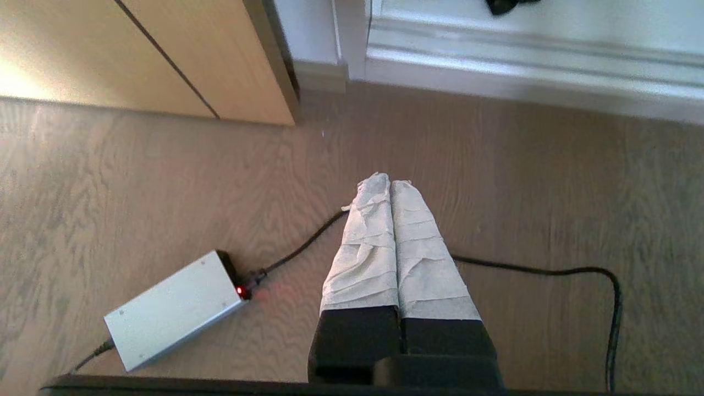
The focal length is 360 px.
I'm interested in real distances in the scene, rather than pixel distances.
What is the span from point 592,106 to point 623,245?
0.879ft

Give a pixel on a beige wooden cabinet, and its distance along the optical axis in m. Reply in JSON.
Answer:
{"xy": [165, 54], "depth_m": 0.489}

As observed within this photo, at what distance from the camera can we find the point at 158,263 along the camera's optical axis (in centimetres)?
62.4

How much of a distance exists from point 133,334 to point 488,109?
736mm

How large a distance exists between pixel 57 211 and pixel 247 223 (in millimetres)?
358

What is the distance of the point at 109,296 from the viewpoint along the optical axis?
61.2 centimetres

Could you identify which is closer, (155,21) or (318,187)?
(155,21)

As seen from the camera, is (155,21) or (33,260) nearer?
(155,21)

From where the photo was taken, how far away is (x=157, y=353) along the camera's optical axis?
55.0 centimetres

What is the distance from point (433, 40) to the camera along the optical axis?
0.66 meters

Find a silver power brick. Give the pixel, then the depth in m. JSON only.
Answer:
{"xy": [174, 307], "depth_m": 0.561}

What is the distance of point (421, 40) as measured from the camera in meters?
0.66

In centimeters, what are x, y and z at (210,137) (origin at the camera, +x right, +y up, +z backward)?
(-27.7, 12.9, -68.2)

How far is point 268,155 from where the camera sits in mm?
671

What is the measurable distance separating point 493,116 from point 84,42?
67.2cm

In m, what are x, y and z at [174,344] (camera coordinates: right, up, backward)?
(-0.283, -0.221, -0.555)

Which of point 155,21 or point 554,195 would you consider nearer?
point 155,21

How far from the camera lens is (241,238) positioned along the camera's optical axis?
0.63 m

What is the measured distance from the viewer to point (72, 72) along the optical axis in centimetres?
55.6
